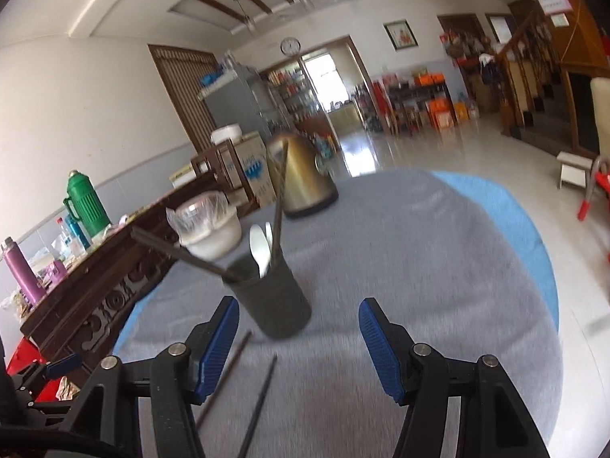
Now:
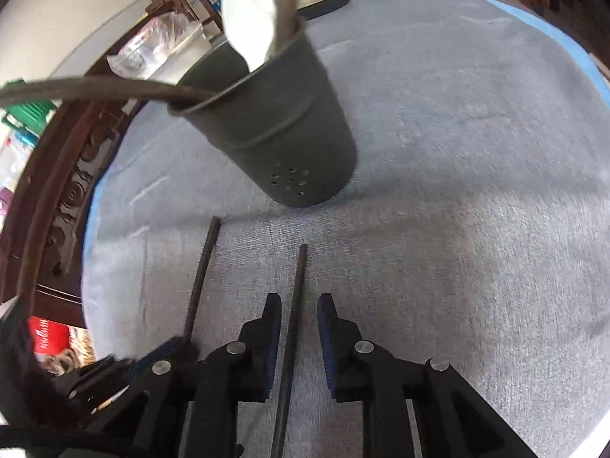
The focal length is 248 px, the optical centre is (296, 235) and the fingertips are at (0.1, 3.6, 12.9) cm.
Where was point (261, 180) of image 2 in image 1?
[260, 323]
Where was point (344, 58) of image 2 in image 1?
[320, 254]
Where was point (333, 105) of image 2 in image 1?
[296, 290]
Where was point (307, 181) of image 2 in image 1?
[280, 326]
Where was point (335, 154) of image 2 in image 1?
[296, 313]
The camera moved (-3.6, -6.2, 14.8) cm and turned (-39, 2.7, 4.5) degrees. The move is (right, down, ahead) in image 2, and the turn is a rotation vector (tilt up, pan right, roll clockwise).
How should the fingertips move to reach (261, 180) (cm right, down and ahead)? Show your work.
Same point in image 1: (260, 323)
Lens distortion: too large to triangulate
Depth ≈ 14.2 cm
Right of the camera = (x - centre x) * depth / focal length = (261 - 296) * 14.2 / 248 = -2.0 cm
Down from the camera = (y - centre y) * depth / focal length = (180 - 235) * 14.2 / 248 = -3.1 cm
Offset = (right, down, depth) - fingertips = (-2.0, -3.1, 14.2) - (0.1, 3.6, 12.9) = (-2.1, -6.7, 1.3) cm
Between the fingers? no
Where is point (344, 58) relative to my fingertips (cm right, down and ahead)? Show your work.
Same point in image 1: (320, 254)
Lens distortion: too large to triangulate
Depth ≈ 20.8 cm
Right of the camera ≈ 5.1 cm
Down from the camera ≈ -18.6 cm
Offset = (right, down, depth) - fingertips = (5.1, -18.6, 20.8) - (0.1, 3.6, 12.9) = (5.0, -22.2, 7.9) cm
Between the fingers? no
